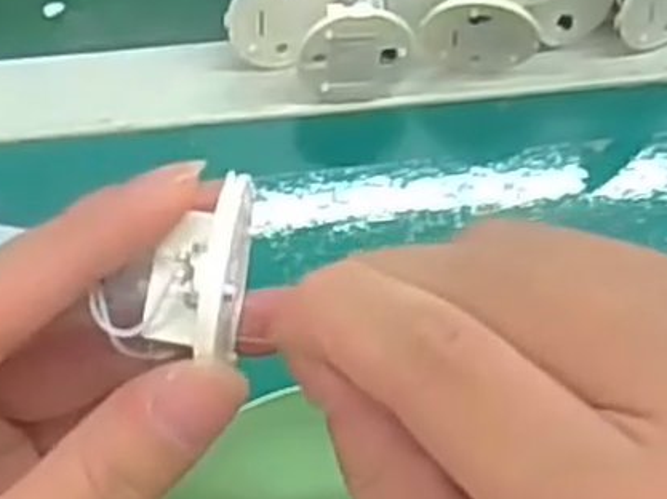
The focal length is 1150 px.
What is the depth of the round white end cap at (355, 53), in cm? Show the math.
Endpoints: (297, 54), (412, 54)
True span ≈ 3.8 cm
Span in the image = 412 - 297 = 115 px
Depth = focal length · true span / span in the image = 1150 · 3.8 / 115 = 38.0 cm
